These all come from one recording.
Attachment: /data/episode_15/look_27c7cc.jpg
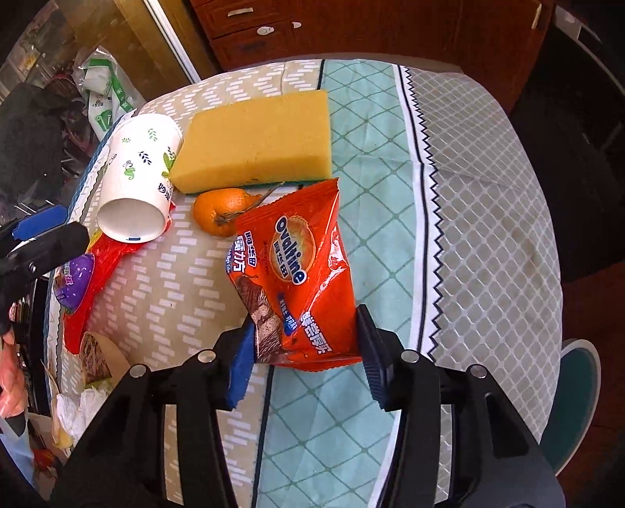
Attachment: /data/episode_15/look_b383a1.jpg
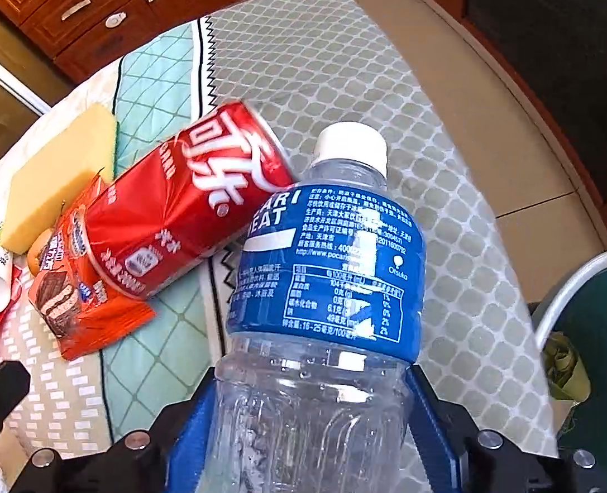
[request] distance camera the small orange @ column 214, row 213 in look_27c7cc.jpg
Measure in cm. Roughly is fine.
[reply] About 15 centimeters.
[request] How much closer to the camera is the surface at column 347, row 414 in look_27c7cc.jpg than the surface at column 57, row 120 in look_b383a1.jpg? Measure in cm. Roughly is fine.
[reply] 16 centimeters.
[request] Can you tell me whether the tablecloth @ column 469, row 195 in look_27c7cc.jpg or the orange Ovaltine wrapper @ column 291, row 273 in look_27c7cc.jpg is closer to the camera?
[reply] The orange Ovaltine wrapper.
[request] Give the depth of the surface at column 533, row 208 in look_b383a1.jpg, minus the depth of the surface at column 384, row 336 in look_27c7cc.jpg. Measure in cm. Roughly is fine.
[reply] 51 centimeters.
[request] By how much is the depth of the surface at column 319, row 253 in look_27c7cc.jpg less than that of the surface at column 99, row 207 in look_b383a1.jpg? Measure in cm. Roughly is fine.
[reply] 3 centimeters.
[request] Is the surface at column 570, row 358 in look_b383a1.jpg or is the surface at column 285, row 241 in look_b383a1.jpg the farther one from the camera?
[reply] The surface at column 570, row 358 in look_b383a1.jpg.
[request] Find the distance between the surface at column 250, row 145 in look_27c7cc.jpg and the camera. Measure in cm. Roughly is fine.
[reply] About 14 centimeters.
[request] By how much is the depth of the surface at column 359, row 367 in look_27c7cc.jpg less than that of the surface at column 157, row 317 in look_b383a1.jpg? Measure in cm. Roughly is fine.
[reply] 4 centimeters.
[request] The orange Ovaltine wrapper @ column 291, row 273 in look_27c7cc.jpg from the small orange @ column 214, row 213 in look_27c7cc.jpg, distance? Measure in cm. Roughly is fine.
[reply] About 7 centimeters.
